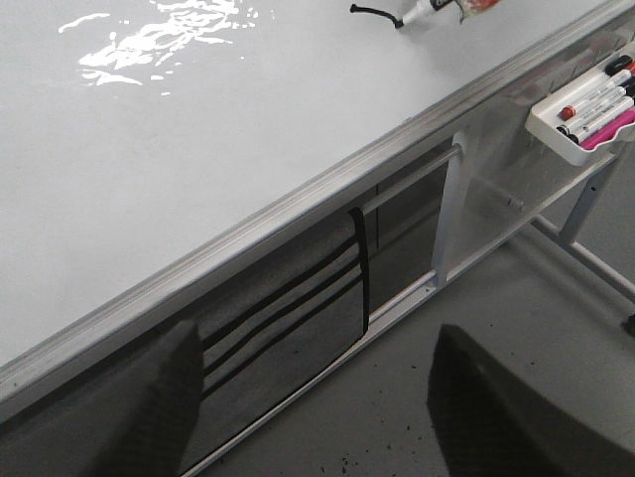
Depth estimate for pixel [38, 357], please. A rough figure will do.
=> 12 in.
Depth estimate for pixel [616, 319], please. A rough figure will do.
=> 44 in.
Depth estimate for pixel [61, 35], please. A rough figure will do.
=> 10 in.
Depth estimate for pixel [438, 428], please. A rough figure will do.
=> 4 in.
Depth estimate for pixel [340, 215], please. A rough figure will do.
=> 18 in.
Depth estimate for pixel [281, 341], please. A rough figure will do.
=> 21 in.
